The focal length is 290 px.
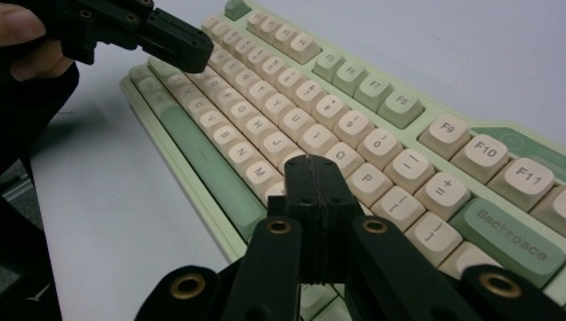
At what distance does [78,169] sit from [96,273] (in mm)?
96

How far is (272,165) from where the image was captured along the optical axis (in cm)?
16.7

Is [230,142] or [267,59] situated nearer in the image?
[230,142]

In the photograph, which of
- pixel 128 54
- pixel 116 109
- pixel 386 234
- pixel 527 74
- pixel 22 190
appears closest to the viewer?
pixel 386 234

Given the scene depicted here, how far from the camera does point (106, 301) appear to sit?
16.4 centimetres

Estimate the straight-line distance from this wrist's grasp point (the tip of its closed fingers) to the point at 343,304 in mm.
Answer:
55

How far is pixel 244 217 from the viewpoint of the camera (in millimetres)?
148

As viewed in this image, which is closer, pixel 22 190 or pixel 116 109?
pixel 116 109

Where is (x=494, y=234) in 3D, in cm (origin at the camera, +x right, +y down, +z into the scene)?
(8.5, 3.0, 11.5)

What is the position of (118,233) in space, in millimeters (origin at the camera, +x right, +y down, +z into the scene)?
(-107, 48, 188)

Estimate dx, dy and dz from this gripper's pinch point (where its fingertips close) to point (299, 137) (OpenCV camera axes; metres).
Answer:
(0.001, -0.020, 0.057)

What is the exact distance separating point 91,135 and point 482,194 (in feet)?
0.93

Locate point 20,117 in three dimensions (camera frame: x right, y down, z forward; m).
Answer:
(-0.194, -0.032, 0.213)

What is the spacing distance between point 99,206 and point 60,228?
2.8cm

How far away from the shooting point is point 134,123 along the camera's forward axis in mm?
248

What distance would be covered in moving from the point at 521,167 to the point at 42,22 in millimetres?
247

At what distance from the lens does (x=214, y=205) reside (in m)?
0.16

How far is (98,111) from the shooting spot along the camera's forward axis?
0.875ft

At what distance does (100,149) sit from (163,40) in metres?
0.12

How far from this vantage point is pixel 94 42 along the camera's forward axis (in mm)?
167

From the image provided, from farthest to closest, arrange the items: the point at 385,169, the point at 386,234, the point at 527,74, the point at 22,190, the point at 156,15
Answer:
the point at 22,190 > the point at 527,74 > the point at 156,15 > the point at 385,169 > the point at 386,234

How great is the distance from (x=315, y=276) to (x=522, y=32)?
26.5 cm

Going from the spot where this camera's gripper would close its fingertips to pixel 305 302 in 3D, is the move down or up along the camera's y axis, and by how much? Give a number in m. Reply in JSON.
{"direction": "down", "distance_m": 0.053}

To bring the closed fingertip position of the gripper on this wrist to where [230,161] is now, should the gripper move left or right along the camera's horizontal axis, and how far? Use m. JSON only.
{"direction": "left", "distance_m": 0.039}

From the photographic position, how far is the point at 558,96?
0.18 m

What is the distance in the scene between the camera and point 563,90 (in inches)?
7.38
